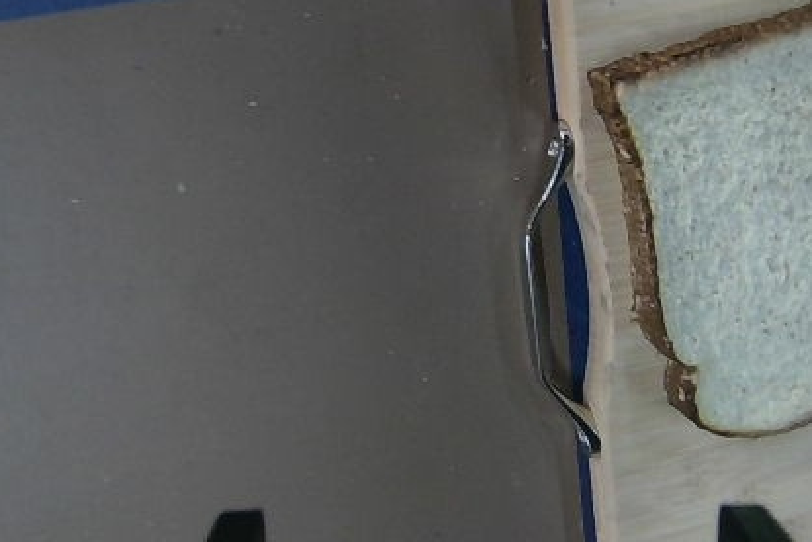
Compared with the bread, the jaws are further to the left in the image.
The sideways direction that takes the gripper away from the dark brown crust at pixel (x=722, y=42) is left.
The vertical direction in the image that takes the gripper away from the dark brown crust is down.
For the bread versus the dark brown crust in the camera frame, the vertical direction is down.
